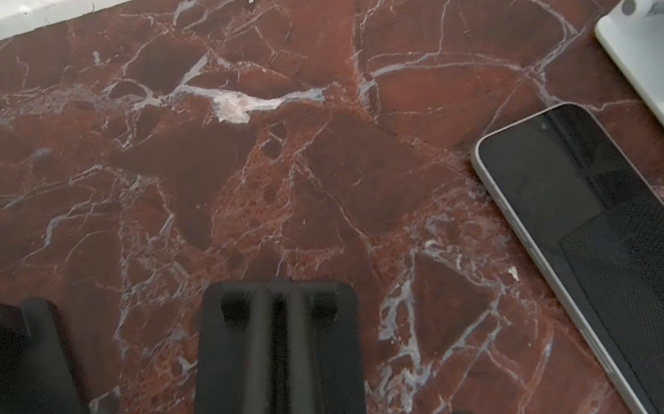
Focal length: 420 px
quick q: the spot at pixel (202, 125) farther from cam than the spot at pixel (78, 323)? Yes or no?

Yes.

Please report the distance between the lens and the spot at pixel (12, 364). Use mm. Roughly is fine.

168 millimeters.

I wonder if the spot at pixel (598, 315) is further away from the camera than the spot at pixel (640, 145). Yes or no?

No.

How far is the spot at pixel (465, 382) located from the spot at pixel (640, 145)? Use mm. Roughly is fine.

164 millimeters.

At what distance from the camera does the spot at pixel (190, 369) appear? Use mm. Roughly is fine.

183 millimeters.

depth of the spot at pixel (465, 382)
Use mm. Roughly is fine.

198 millimeters.

